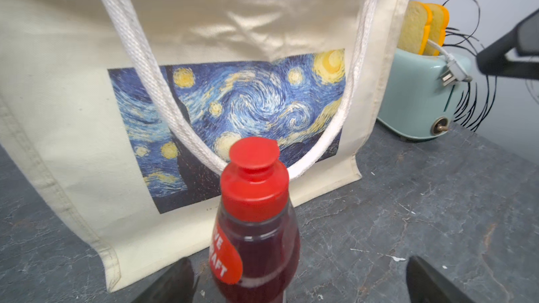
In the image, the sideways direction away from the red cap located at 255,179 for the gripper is right.
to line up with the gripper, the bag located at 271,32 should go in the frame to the right.
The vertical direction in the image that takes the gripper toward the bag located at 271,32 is up.
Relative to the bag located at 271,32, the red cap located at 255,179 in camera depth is closer.
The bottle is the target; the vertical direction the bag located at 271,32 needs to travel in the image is down.
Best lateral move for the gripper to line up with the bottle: left.
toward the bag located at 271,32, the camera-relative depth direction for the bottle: farther
